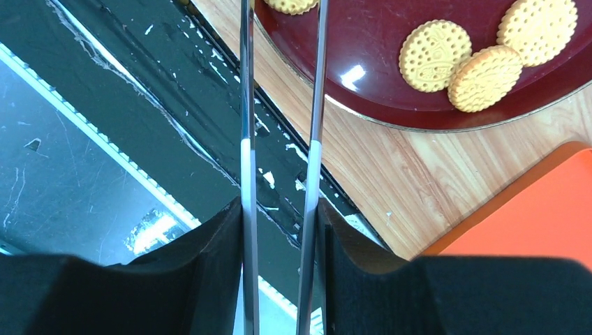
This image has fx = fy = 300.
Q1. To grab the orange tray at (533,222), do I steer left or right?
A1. right

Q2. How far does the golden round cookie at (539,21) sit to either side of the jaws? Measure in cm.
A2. 17.0 right

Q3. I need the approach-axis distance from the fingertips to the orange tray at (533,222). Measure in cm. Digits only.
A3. 5.8

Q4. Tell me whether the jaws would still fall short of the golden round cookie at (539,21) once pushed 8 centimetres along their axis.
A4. yes

